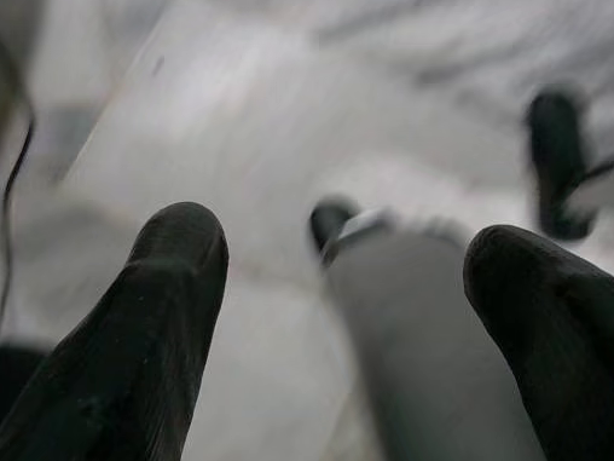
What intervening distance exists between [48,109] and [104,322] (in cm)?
62.4

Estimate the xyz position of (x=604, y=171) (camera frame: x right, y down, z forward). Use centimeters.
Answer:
(31.5, -6.3, 50.6)

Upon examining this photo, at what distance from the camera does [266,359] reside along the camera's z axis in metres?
0.635

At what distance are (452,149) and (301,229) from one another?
211 mm

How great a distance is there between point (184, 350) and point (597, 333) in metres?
0.057

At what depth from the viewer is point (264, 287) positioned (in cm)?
62.4

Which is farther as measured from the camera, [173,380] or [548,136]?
[548,136]

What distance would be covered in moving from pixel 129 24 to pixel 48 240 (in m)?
0.281

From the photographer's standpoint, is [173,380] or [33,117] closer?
[173,380]

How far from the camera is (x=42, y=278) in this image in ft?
2.057

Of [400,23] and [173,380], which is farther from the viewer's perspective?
[400,23]

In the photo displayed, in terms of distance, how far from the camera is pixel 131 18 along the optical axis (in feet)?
1.905

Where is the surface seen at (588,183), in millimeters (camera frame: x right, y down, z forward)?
(302, -51, 516)

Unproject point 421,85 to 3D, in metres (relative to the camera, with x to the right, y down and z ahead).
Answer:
(0.138, -0.175, 0.586)

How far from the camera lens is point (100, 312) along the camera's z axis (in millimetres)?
65

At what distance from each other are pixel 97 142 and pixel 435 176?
416 mm

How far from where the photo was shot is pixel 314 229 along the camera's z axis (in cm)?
59.8

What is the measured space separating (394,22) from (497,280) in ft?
1.812

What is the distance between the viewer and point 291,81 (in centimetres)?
58.9

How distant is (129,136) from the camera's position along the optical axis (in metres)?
0.601

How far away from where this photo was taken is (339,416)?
64.5 cm
